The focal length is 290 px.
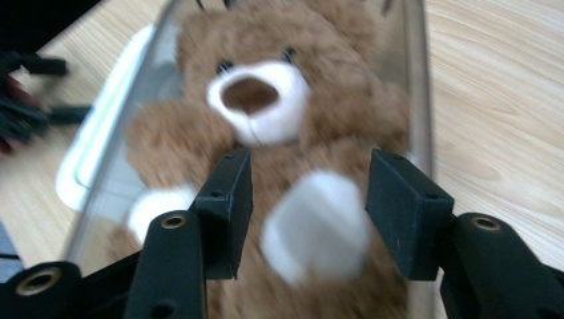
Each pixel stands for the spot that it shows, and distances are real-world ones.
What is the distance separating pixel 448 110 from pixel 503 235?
24.2 cm

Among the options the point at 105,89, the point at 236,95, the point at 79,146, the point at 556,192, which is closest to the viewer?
the point at 236,95

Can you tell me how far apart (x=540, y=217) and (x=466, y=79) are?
0.449ft

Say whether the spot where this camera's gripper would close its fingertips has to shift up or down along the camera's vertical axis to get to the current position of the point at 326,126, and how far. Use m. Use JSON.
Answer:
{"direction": "up", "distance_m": 0.023}

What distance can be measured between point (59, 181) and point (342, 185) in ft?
1.05

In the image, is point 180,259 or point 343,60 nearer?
point 180,259

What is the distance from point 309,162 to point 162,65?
0.12m

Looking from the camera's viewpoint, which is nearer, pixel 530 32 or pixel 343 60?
pixel 343 60

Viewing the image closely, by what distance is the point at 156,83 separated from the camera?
7.42 inches

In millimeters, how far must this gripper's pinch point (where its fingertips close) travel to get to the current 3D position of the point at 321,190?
25

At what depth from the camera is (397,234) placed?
80 millimetres

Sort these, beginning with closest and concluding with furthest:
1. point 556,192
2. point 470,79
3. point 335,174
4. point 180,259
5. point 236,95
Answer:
1. point 180,259
2. point 335,174
3. point 236,95
4. point 556,192
5. point 470,79

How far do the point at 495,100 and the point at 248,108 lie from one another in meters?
0.24

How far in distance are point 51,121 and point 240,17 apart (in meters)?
0.24

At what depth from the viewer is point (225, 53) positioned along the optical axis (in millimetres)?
176

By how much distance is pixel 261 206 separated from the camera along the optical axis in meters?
0.15

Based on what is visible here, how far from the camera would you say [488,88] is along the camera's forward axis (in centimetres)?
27.1

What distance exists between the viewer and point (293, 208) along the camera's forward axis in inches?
5.30

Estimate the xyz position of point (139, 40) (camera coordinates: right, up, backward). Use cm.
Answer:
(-18.5, 15.5, -37.4)

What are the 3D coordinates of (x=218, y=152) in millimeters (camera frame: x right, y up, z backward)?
(-33, 4, -155)

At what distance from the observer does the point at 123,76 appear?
35.5 cm

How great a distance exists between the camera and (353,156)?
13.7 cm

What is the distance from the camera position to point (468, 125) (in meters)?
0.26

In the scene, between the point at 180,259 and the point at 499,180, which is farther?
the point at 499,180

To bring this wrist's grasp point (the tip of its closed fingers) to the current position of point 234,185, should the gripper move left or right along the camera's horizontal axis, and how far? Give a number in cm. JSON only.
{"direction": "left", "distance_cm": 2.2}

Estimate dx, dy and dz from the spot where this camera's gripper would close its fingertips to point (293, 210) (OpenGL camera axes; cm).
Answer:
(-0.3, -1.7, -2.2)

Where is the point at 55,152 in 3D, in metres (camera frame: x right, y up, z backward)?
(-0.256, 0.008, -0.324)
